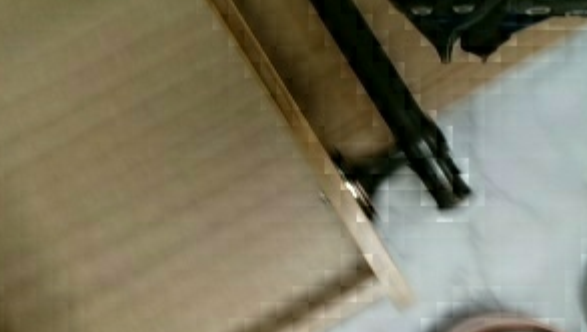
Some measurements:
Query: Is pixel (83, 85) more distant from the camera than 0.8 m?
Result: no
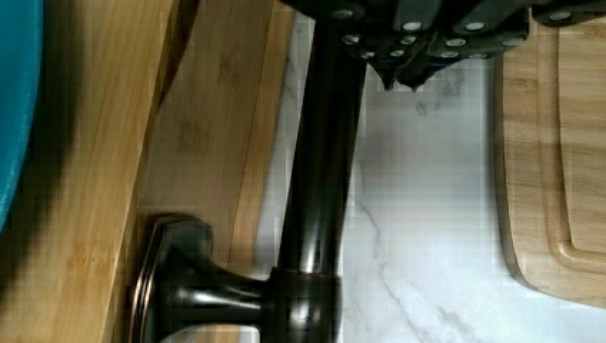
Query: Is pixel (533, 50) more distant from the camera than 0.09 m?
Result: yes
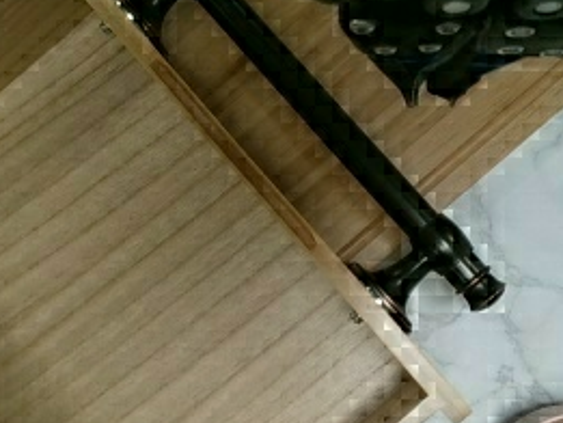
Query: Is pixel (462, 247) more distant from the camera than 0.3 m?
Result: yes
